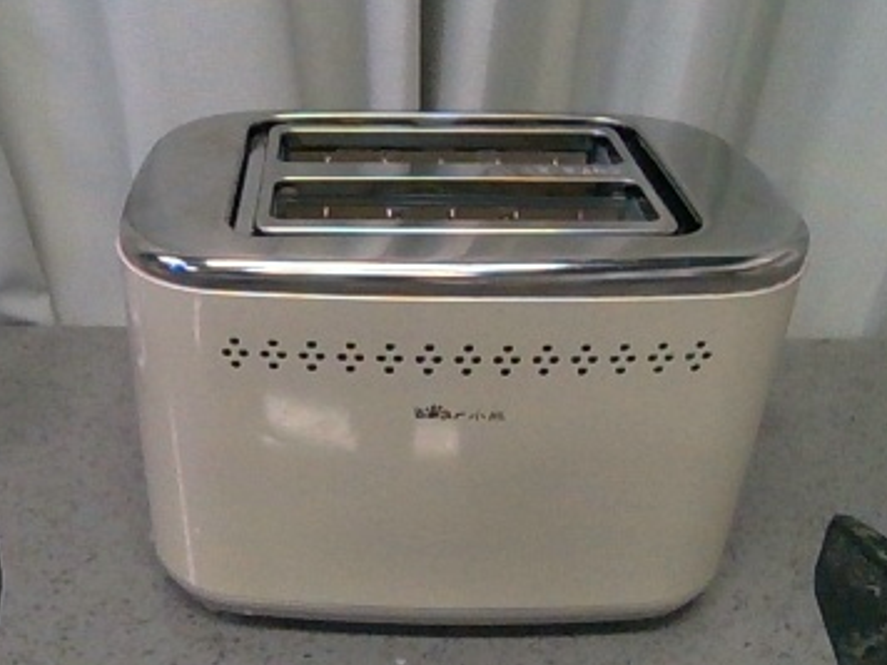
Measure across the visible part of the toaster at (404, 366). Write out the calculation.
Real span ~ 22.9 cm
Opposite edges: (135, 361), (770, 375)
Apparent span = sqrt((770 - 135)**2 + (375 - 361)**2) = 635 px
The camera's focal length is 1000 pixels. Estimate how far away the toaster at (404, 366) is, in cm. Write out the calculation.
Depth = focal length * real span / apparent span = 1000 * 22.9 / 635 = 36.1 cm
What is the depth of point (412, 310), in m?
0.330
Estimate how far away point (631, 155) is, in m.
0.417
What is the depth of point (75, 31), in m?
0.568
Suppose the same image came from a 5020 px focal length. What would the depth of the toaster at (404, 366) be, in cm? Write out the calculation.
Depth = focal length * real span / apparent span = 5020 * 22.9 / 635 = 181.0 cm
